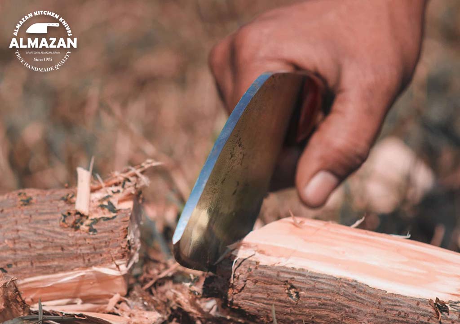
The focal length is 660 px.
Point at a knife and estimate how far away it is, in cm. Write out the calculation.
Pixel: (245, 165)
Endpoints: (183, 264), (302, 72)
Size in the image = √((302 − 183)² + (264 − 72)²) = 226 px
Real size ≈ 12.0 cm
Distance from the camera = focal length × real size / size in the image = 660 × 12.0 / 226 = 35.0 cm
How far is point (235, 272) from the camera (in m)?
0.346
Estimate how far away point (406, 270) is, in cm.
34.5
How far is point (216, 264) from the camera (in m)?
0.349
